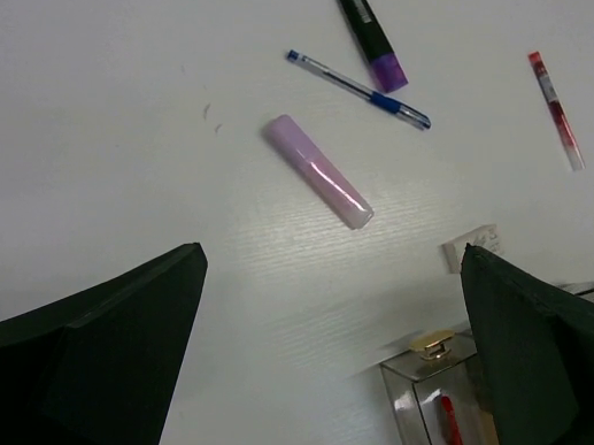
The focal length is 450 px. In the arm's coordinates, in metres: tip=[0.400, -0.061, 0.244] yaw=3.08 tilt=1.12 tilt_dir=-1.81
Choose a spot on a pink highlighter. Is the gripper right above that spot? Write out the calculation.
Pink highlighter: at (284, 135)
Going straight down, the gripper lands at: (243, 281)
Gap right in the picture ≈ 0.027 m
Gap up in the picture ≈ 0.120 m
Picture right, in the arm's axes = (cos(yaw), sin(yaw)) = (cos(3.08), sin(3.08)) = (-0.998, 0.062)
Picture up, in the arm's axes = (-sin(yaw), cos(yaw)) = (-0.062, -0.998)
Move = gap right * picture right + gap up * picture up = 0.027 * (-0.998, 0.062) + 0.120 * (-0.062, -0.998) = (-0.034, -0.118) m
Target = tip + move = (0.400, -0.061) + (-0.034, -0.118) = (0.366, -0.179) m
Distance to move = sqrt((-0.034)^2 + (-0.118)^2) = 0.123 m
Lined up (within 0.02 m)? 0.123 >= 0.02, so no
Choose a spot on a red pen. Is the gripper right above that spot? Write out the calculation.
Red pen: at (555, 107)
Going straight down, the gripper lands at: (243, 281)
Gap right in the picture ≈ 0.335 m
Gap up in the picture ≈ 0.194 m
Picture right, in the arm's axes = (cos(yaw), sin(yaw)) = (cos(3.08), sin(3.08)) = (-0.998, 0.062)
Picture up, in the arm's axes = (-sin(yaw), cos(yaw)) = (-0.062, -0.998)
Move = gap right * picture right + gap up * picture up = 0.335 * (-0.998, 0.062) + 0.194 * (-0.062, -0.998) = (-0.346, -0.173) m
Target = tip + move = (0.400, -0.061) + (-0.346, -0.173) = (0.054, -0.234) m
Distance to move = sqrt((-0.346)^2 + (-0.173)^2) = 0.387 m
Lined up (within 0.02 m)? 0.387 >= 0.02, so no
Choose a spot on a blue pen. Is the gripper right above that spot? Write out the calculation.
Blue pen: at (407, 113)
Going straight down, the gripper lands at: (243, 281)
Gap right in the picture ≈ 0.145 m
Gap up in the picture ≈ 0.159 m
Picture right, in the arm's axes = (cos(yaw), sin(yaw)) = (cos(3.08), sin(3.08)) = (-0.998, 0.062)
Picture up, in the arm's axes = (-sin(yaw), cos(yaw)) = (-0.062, -0.998)
Move = gap right * picture right + gap up * picture up = 0.145 * (-0.998, 0.062) + 0.159 * (-0.062, -0.998) = (-0.155, -0.150) m
Target = tip + move = (0.400, -0.061) + (-0.155, -0.150) = (0.245, -0.211) m
Distance to move = sqrt((-0.155)^2 + (-0.150)^2) = 0.216 m
Lined up (within 0.02 m)? 0.216 >= 0.02, so no
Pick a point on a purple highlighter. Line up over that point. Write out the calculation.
Purple highlighter: at (376, 48)
Going straight down, the gripper lands at: (243, 281)
Gap right in the picture ≈ 0.110 m
Gap up in the picture ≈ 0.213 m
Picture right, in the arm's axes = (cos(yaw), sin(yaw)) = (cos(3.08), sin(3.08)) = (-0.998, 0.062)
Picture up, in the arm's axes = (-sin(yaw), cos(yaw)) = (-0.062, -0.998)
Move = gap right * picture right + gap up * picture up = 0.110 * (-0.998, 0.062) + 0.213 * (-0.062, -0.998) = (-0.123, -0.206) m
Target = tip + move = (0.400, -0.061) + (-0.123, -0.206) = (0.277, -0.267) m
Distance to move = sqrt((-0.123)^2 + (-0.206)^2) = 0.240 m
Lined up already (within 0.02 m)? 0.240 >= 0.02, so no
